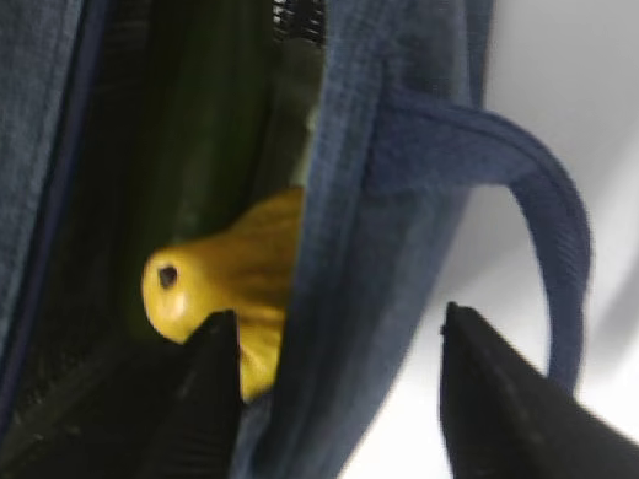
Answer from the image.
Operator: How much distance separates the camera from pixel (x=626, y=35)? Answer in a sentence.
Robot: The distance from the camera to pixel (x=626, y=35) is 21.4 centimetres.
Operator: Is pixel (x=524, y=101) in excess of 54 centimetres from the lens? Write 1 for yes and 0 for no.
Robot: 0
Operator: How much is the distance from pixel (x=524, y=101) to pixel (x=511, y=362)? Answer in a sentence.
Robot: The real-world distance between pixel (x=524, y=101) and pixel (x=511, y=362) is approximately 17.0 centimetres.
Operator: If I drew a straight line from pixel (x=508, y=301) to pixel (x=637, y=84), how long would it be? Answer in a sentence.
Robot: The vector from pixel (x=508, y=301) to pixel (x=637, y=84) has a length of 9.5 centimetres.
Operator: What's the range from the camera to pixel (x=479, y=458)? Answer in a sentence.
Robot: The distance from the camera to pixel (x=479, y=458) is 9.4 centimetres.
